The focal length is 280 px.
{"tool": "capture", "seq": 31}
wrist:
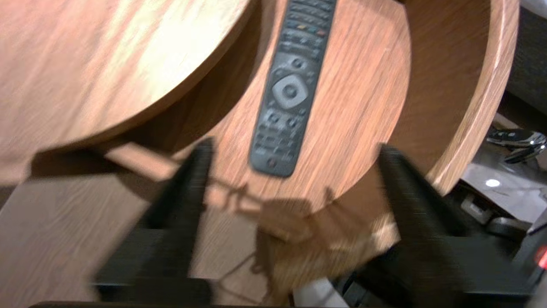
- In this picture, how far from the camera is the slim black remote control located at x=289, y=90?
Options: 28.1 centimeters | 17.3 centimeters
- 28.1 centimeters
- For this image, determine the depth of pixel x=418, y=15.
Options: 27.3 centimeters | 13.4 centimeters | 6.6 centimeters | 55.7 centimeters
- 27.3 centimeters
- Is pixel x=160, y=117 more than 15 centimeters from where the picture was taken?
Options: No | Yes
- Yes
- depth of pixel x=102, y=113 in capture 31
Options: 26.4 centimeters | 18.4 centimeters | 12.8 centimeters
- 18.4 centimeters
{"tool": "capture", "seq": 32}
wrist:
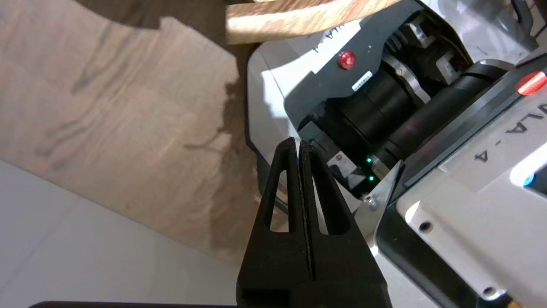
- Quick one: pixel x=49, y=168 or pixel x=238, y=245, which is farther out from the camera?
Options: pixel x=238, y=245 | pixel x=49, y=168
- pixel x=238, y=245
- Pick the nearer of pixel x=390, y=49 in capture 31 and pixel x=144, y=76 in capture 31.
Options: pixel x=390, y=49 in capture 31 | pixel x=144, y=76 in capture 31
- pixel x=144, y=76 in capture 31
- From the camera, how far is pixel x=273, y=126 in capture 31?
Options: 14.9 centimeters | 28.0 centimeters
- 28.0 centimeters
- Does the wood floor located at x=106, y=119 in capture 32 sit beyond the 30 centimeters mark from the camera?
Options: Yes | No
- Yes
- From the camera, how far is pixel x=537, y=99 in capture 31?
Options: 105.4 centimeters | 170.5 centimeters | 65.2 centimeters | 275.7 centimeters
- 65.2 centimeters
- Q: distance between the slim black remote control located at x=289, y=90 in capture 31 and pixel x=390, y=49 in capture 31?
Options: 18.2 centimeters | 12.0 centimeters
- 12.0 centimeters
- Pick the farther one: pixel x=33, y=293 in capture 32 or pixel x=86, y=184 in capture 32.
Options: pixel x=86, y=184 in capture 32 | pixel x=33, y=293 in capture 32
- pixel x=86, y=184 in capture 32
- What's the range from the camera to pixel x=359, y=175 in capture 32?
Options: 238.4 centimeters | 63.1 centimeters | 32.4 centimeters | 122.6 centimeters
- 63.1 centimeters
